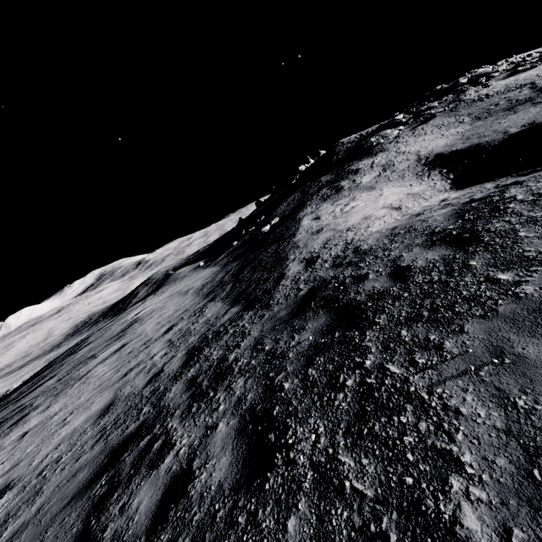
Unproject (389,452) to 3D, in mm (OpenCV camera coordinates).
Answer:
(843, 1297, 1935)

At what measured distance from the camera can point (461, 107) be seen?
70.3 feet

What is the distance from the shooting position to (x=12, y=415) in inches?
362

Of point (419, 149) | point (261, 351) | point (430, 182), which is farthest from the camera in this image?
point (419, 149)

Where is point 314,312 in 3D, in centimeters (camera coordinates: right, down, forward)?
(78, 74, 487)

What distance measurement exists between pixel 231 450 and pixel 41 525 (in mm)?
2934

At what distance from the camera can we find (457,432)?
5.92 ft

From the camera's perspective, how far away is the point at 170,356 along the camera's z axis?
7336 millimetres

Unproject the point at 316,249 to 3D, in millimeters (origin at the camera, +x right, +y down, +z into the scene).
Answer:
(1467, -699, 8773)

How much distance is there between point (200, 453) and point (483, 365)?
9.79 feet

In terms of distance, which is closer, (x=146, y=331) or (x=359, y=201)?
(x=146, y=331)

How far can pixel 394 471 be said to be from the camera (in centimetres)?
181

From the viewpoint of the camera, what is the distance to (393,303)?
3668 millimetres

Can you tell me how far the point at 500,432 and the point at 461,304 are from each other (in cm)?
152

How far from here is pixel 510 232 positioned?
368 cm

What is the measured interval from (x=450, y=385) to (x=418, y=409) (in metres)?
0.32

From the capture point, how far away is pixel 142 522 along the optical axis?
104 inches

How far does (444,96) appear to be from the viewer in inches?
1025

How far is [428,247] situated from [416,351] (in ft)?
8.77

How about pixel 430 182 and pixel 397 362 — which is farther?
pixel 430 182

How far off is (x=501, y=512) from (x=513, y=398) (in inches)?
28.6

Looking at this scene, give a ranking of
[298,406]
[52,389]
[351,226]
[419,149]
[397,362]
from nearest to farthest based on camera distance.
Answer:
1. [397,362]
2. [298,406]
3. [351,226]
4. [52,389]
5. [419,149]

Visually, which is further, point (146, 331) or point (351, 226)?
point (146, 331)
